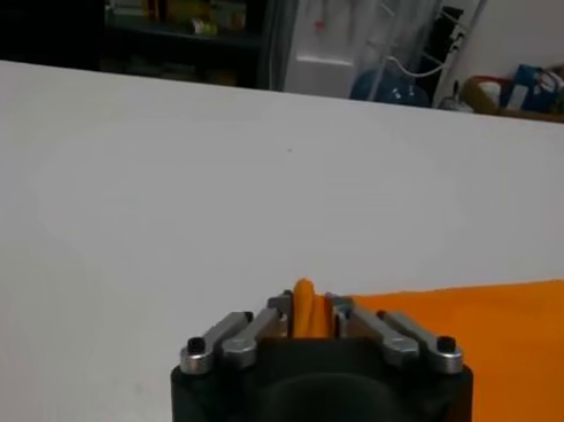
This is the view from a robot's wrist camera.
I wonder if the spot at pixel (468,274) is further away from the camera than the spot at pixel (5,312). -> yes
Does the camera see the spot at pixel (7,314) from a shorter distance than the spot at pixel (191,84)? -> yes
Which is closer to where the photo was taken from, the spot at pixel (469,65) or the spot at pixel (420,209)? -> spot at pixel (420,209)
3 meters: is the spot at pixel (535,77) farther than that from the camera? -> no
